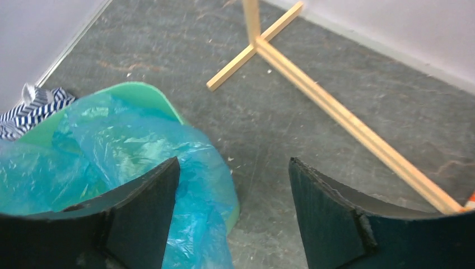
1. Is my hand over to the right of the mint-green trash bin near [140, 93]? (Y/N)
Y
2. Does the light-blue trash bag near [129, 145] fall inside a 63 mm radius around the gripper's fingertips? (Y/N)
N
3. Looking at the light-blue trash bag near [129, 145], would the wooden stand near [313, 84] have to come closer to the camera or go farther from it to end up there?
Closer
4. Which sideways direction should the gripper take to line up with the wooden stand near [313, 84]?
Right
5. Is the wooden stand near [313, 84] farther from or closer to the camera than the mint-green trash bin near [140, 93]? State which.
Farther
